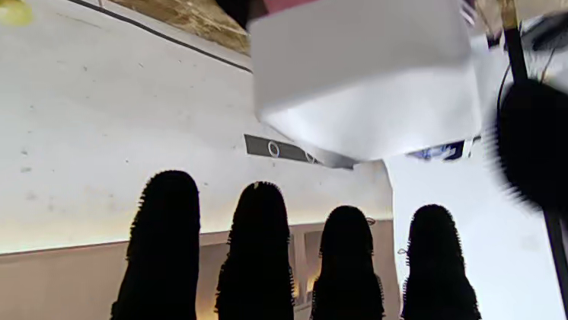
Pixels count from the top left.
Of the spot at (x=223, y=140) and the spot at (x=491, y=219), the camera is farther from the spot at (x=491, y=219).
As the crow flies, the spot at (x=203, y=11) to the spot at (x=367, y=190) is 54 cm.
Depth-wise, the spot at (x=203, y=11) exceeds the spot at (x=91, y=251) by 18 cm.
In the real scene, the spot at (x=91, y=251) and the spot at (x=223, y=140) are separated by 26 cm, point to point.
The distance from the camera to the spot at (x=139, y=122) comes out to 58 cm.
